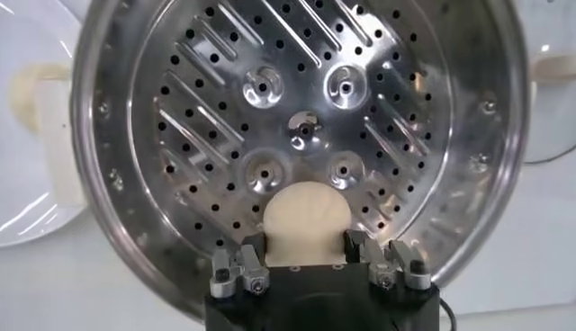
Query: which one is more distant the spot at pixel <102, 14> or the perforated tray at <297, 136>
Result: The perforated tray at <297, 136>.
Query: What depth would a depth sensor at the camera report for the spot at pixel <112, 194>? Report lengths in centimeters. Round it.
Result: Around 18 cm.
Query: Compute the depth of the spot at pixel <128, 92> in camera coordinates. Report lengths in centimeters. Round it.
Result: Around 21 cm.
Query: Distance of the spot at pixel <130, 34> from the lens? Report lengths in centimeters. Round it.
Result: Around 19 cm.
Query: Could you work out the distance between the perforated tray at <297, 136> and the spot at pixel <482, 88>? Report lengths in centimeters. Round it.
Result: Around 16 cm.
